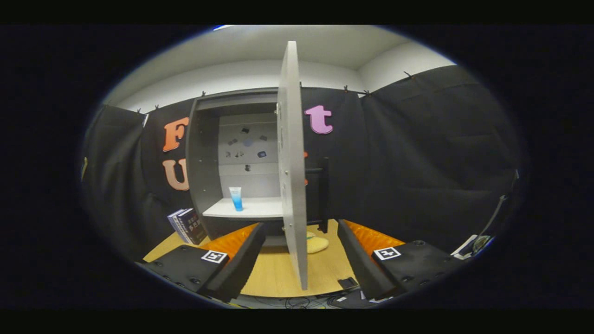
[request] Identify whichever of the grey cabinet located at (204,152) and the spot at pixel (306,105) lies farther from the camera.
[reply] spot at pixel (306,105)
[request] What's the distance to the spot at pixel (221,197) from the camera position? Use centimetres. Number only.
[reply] 74.4
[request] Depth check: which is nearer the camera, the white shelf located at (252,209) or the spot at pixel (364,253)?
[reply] spot at pixel (364,253)
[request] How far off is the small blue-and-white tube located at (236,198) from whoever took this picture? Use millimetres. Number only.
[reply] 563
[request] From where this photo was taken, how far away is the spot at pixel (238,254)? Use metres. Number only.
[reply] 0.084
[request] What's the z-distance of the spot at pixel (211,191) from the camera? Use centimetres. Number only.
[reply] 63.4
